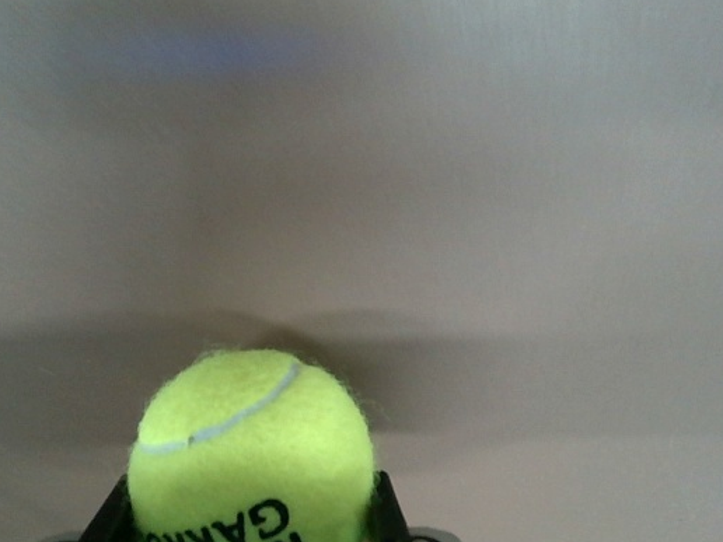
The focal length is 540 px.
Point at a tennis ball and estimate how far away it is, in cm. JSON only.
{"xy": [251, 464], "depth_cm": 11.9}
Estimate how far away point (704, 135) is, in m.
0.139
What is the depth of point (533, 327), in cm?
16.7
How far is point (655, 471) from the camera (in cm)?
19.2
